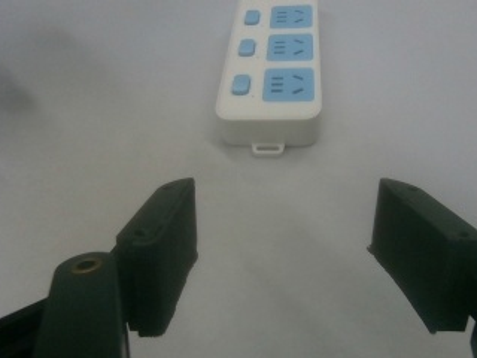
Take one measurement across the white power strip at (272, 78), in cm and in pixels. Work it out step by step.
Actual size ≈ 6.9 cm
Edges: (222, 78), (319, 78)
Size in the image = 319 - 222 = 97 px
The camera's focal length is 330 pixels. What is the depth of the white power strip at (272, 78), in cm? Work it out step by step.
Distance from the camera = focal length × actual size / size in the image = 330 × 6.9 / 97 = 23.5 cm
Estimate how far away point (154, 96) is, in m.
0.273
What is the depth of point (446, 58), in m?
0.271
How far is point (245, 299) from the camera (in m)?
0.178
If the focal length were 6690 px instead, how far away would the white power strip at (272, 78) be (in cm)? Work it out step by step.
Distance from the camera = focal length × actual size / size in the image = 6690 × 6.9 / 97 = 475.9 cm
